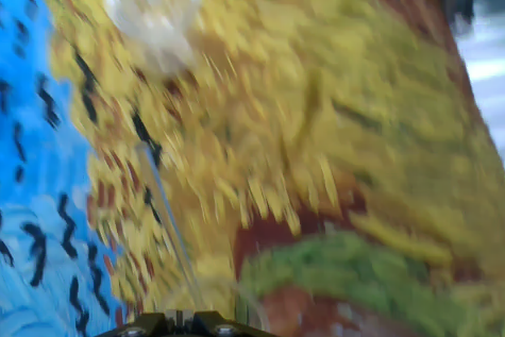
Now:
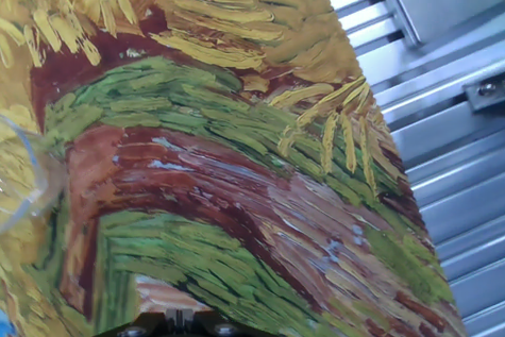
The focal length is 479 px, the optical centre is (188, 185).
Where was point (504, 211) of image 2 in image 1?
out of view
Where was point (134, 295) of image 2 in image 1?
out of view
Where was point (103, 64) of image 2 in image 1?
[302, 233]
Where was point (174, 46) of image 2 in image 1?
[369, 228]
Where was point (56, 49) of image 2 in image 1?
[263, 213]
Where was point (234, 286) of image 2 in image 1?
out of view
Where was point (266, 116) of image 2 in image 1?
[449, 304]
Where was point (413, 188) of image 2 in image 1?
out of view
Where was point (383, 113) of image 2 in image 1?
out of view
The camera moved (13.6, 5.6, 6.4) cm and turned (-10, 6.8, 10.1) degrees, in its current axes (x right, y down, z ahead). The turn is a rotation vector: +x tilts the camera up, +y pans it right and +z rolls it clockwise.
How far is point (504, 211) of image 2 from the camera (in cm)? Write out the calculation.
Match in image 1: out of view, so can't triangulate
Estimated depth: about 47.2 cm
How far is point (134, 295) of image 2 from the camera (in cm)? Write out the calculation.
Match in image 1: out of view, so can't triangulate
Estimated depth: about 45.1 cm
